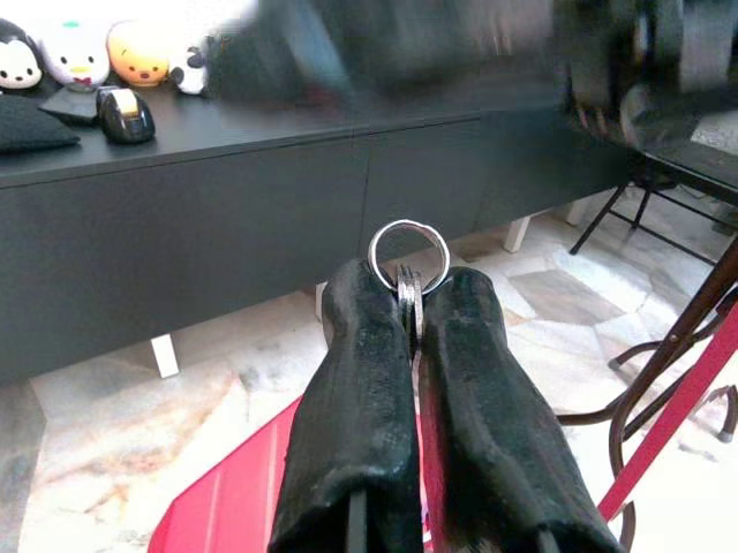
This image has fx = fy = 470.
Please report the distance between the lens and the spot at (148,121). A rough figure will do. about 26 in
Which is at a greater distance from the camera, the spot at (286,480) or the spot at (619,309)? the spot at (619,309)
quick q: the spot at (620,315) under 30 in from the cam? no
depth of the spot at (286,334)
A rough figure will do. about 47 in
